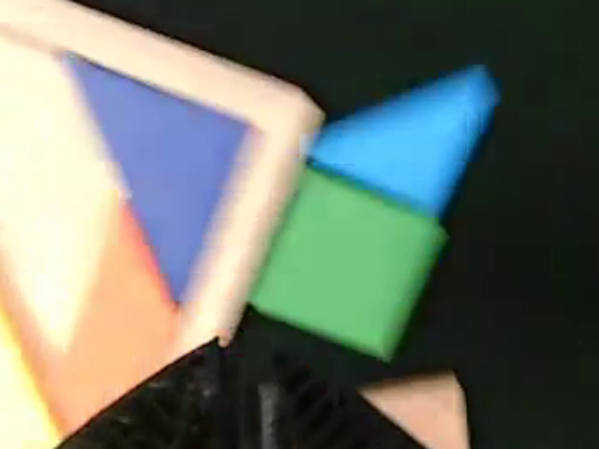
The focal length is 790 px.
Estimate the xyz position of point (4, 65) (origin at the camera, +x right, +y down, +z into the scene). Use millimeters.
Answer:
(-70, -38, 190)

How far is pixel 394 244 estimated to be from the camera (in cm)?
19.2

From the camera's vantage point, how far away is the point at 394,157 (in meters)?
0.192

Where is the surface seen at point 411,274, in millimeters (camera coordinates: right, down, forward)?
(27, 12, 193)

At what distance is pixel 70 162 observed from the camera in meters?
0.191

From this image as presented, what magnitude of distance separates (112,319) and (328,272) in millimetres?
54

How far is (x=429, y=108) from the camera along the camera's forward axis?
0.628ft

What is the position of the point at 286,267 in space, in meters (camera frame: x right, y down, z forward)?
(-0.003, 0.010, 0.193)

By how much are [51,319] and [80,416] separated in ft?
0.083

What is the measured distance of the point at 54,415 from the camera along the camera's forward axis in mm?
192

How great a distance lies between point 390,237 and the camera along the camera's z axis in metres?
0.192

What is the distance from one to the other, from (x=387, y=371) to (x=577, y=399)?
49 mm

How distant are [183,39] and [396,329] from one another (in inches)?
3.44

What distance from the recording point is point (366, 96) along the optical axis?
0.636ft

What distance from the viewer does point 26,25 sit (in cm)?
18.6

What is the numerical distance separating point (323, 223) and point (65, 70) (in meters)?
0.071

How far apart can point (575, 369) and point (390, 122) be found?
7.9cm

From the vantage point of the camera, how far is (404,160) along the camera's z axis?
0.191m
